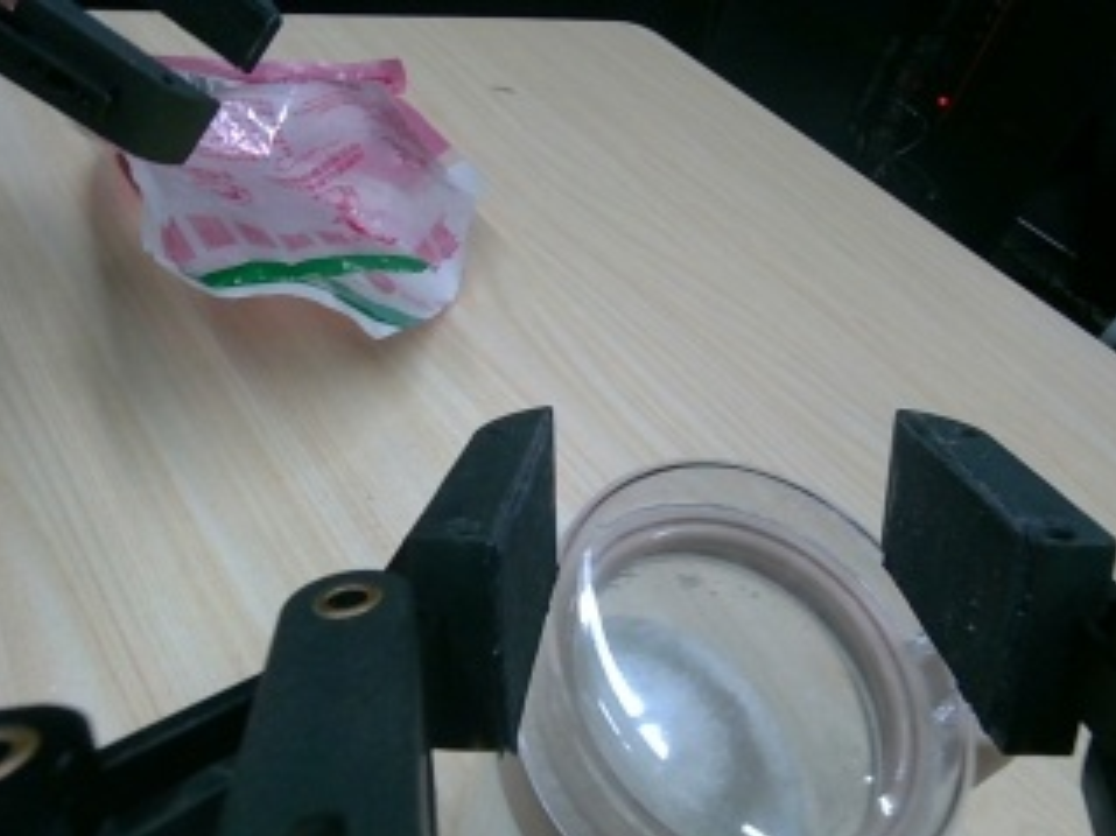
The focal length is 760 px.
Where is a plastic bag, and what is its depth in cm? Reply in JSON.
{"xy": [320, 197], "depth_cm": 28.8}
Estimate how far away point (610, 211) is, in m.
0.420
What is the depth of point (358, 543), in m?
0.233
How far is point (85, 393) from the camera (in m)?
0.242
